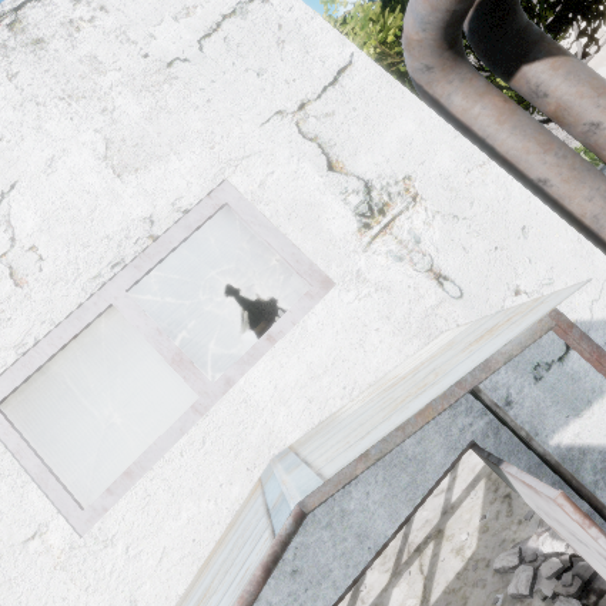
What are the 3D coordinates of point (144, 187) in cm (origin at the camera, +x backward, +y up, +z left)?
(-378, 100, 137)

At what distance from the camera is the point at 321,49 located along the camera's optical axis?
4304 millimetres

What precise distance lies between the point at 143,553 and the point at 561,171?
514 cm

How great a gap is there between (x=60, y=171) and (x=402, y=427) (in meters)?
3.44

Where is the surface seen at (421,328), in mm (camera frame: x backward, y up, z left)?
(-3839, -202, -941)

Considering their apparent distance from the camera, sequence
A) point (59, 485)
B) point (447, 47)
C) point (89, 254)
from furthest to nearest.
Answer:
point (447, 47)
point (89, 254)
point (59, 485)

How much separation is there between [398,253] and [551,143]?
229 centimetres

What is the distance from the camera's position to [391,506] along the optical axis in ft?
11.5

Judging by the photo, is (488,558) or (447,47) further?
(488,558)

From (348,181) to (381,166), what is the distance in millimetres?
340

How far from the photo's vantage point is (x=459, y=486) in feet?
27.2

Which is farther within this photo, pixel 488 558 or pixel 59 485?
pixel 488 558

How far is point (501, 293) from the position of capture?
3999 mm

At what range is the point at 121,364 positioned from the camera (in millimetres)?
12947

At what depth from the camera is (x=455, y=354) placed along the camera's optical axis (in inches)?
105

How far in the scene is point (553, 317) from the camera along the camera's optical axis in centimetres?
230

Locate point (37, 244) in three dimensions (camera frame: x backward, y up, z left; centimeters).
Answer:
(-356, 49, 220)

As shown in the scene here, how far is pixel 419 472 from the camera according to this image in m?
3.59

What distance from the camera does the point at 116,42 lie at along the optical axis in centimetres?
405

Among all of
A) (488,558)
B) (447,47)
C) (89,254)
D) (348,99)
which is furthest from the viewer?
(488,558)

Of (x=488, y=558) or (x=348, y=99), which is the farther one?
(x=488, y=558)

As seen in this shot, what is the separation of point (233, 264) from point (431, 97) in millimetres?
9954

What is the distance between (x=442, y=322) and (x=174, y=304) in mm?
9880
